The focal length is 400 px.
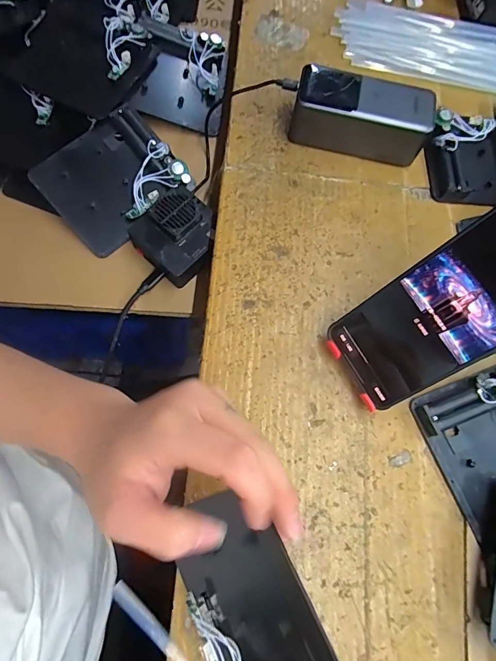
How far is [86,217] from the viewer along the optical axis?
1.366 ft

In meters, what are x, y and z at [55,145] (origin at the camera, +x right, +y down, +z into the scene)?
(-0.201, -0.193, 0.418)

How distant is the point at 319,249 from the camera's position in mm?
372

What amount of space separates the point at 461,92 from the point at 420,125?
0.147m

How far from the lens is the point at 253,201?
1.269 feet

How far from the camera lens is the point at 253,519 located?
0.621ft

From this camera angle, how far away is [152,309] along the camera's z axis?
40.8 cm

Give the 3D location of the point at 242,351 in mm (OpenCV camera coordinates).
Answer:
(-5, 18, 337)

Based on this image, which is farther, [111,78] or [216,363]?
[111,78]

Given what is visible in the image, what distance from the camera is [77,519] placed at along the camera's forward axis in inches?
14.69

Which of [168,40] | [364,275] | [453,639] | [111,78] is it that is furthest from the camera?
[168,40]

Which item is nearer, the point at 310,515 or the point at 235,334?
the point at 310,515

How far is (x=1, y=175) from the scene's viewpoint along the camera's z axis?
0.419 m

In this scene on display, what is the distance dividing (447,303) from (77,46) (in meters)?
0.468

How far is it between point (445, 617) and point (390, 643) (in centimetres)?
4.4

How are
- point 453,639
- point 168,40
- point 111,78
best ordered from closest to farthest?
point 453,639 < point 111,78 < point 168,40

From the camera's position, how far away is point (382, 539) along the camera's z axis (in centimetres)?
29.7

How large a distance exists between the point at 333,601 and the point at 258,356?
0.185 meters

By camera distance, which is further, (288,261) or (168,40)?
(168,40)

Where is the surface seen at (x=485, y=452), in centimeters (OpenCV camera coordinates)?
(18.8, 9.7, 31.7)

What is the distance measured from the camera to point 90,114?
42.5cm

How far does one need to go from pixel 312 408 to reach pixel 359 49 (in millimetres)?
413

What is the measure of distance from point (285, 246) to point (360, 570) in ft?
0.883
